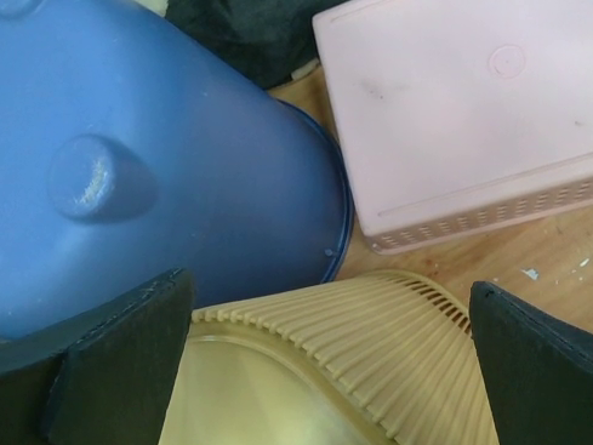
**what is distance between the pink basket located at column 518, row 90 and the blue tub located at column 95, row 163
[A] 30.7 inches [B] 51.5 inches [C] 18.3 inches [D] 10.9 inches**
[D]

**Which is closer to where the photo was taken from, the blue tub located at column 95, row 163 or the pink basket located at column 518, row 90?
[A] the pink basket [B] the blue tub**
[B]

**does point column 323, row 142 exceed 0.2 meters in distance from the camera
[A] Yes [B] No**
[A]

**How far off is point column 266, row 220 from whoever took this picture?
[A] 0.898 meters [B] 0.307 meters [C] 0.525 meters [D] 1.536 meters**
[B]

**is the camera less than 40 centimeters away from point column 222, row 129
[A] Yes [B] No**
[A]

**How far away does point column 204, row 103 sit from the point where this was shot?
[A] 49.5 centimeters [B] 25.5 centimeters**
[B]

